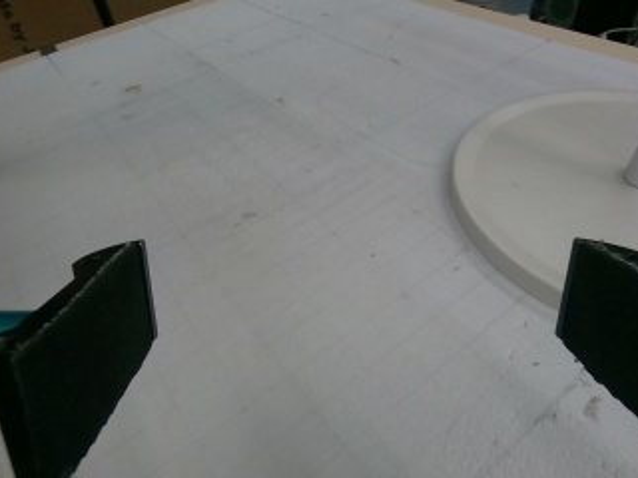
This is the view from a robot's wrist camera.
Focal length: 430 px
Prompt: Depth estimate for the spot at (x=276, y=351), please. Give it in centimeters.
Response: around 20.4 centimeters

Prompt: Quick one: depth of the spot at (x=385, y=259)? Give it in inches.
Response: around 9.3 inches

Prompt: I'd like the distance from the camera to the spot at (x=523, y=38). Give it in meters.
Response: around 0.413 meters

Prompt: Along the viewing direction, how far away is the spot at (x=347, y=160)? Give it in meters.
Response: around 0.304 meters

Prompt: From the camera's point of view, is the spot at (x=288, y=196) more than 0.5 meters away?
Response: nope

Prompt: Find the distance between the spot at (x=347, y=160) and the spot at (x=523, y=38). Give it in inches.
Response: around 9.7 inches

